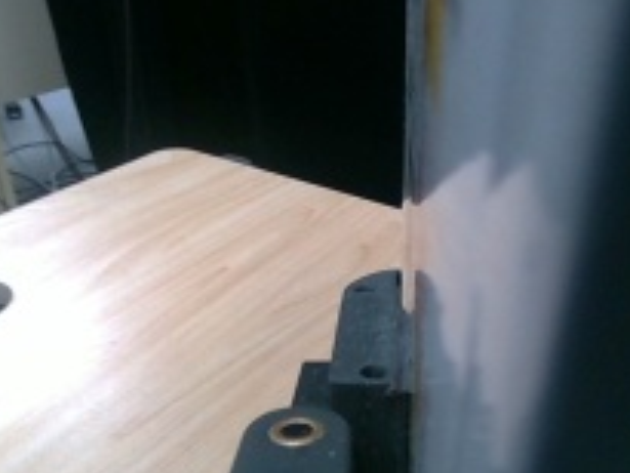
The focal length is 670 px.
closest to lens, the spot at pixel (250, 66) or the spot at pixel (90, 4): the spot at pixel (90, 4)
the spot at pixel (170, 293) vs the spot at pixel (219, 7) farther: the spot at pixel (219, 7)
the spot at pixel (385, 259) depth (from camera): 0.45 m
